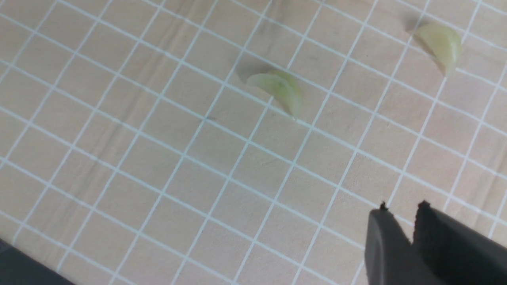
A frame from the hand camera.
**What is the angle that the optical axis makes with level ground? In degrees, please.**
79

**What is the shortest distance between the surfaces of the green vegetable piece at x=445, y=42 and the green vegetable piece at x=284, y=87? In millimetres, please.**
131

